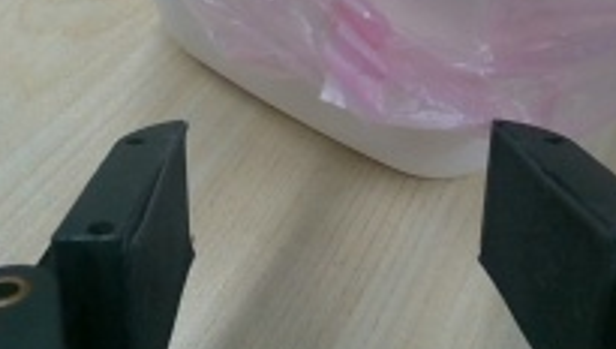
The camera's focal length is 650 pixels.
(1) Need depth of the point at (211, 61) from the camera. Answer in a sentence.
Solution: The distance between the camera and the point at (211, 61) comes out to 16.4 centimetres.
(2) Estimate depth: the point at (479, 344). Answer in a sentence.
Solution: In this image, the depth of the point at (479, 344) is roughly 14.5 centimetres.
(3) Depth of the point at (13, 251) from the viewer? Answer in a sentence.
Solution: The z-distance from the camera to the point at (13, 251) is 14.4 centimetres.
